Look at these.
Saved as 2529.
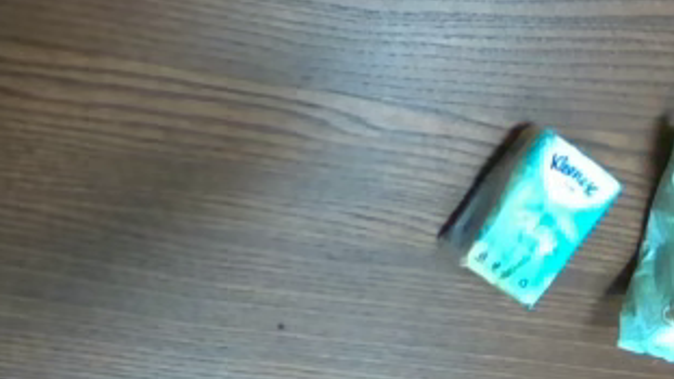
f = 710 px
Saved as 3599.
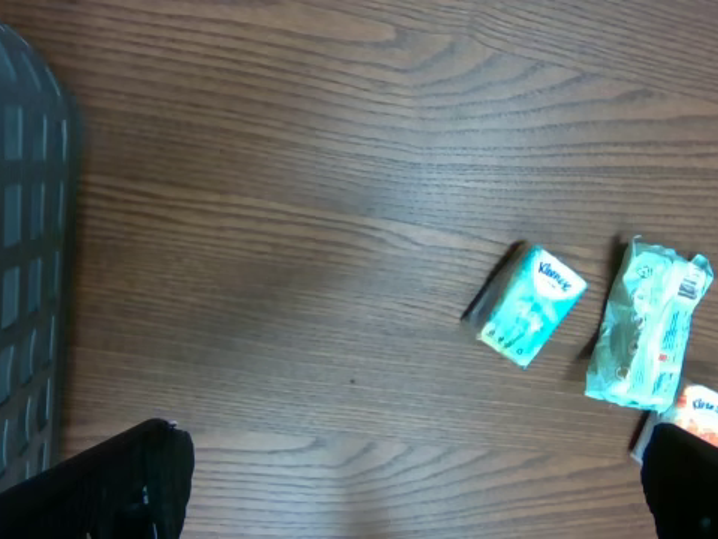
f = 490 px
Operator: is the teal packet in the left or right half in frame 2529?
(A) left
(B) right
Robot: B
